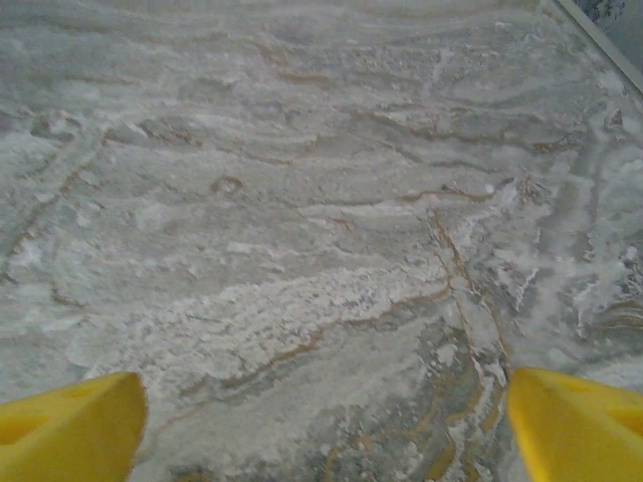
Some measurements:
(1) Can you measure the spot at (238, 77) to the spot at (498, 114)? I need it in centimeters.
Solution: I'd say 15 cm.
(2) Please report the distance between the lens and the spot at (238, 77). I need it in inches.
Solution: It's about 9 in away.
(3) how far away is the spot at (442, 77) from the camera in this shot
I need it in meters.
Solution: Looks like 0.24 m.
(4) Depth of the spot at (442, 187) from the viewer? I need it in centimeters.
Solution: It's 19 cm away.
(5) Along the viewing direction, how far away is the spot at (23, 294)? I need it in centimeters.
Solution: It's 15 cm away.
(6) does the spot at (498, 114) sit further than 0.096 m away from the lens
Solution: yes
